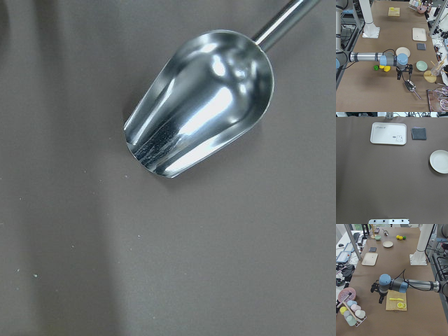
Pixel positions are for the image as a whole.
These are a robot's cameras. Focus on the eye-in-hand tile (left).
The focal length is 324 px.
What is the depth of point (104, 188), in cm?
33.8
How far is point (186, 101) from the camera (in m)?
0.308
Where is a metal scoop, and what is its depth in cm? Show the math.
Position in the image: (201, 102)
Endpoints: (183, 44), (265, 111)
Size in the image = √((265 − 183)² + (111 − 44)²) = 106 px
Physical size ≈ 9.4 cm
Depth = focal length × physical size / size in the image = 324 × 9.4 / 106 = 28.7 cm
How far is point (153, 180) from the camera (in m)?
0.335
